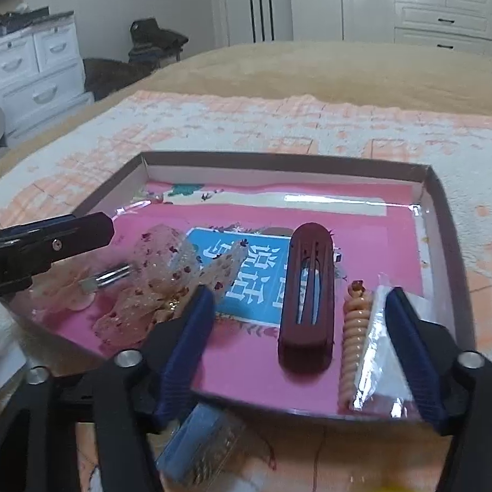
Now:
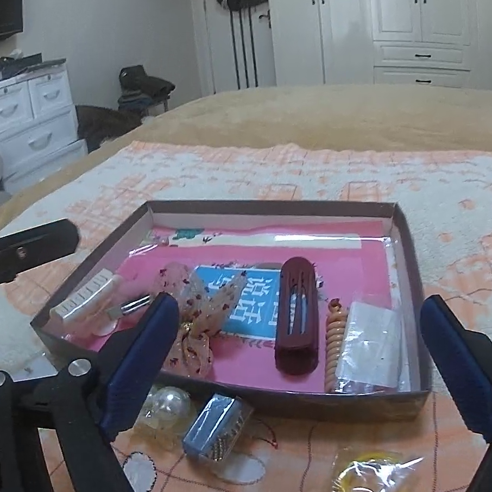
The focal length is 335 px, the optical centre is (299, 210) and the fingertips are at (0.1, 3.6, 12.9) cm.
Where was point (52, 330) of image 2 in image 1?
[21, 305]
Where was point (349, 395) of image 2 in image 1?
[370, 414]
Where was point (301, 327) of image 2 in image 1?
[312, 315]
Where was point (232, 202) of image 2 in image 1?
[238, 154]
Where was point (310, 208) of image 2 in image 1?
[328, 165]
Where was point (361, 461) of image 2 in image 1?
out of view
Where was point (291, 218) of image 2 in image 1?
[305, 176]
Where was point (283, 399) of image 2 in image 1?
[287, 417]
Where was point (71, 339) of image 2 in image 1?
[42, 315]
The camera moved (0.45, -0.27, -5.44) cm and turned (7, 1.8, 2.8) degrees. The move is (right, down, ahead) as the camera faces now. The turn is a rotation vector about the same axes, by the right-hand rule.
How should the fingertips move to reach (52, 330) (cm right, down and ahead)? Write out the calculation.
Same point in image 1: (21, 305)
Lens distortion: too large to triangulate
Depth ≈ 20.8 cm
Right of the camera ≈ -20.6 cm
Down from the camera ≈ 10.1 cm
Offset = (right, down, depth) − fingertips = (-20.6, 10.1, 20.8) − (0.1, 3.6, 12.9) = (-20.7, 6.5, 7.9) cm
Would closing now pinch that exact spot? no
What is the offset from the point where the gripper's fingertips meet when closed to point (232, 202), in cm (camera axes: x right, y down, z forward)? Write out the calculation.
Same point in image 1: (238, 154)
Lens distortion: small
With the camera's turn undone = (238, 154) rotated by (-7, -1.8, -2.8) degrees = (226, 198)
Parallax in x = 226 − 232 = -6 px, too small to triangulate
Depth ≈ 37.9 cm
Right of the camera = (x − centre x) × depth ÷ focal length = (232 − 299) × 37.9 ÷ 335 = -7.6 cm
Down from the camera = (y − centre y) × depth ÷ focal length = (202 − 210) × 37.9 ÷ 335 = -0.9 cm
Offset = (right, down, depth) − fingertips = (-7.6, -0.9, 37.9) − (0.1, 3.6, 12.9) = (-7.7, -4.5, 25.0) cm
Would closing now pinch that exact spot? no
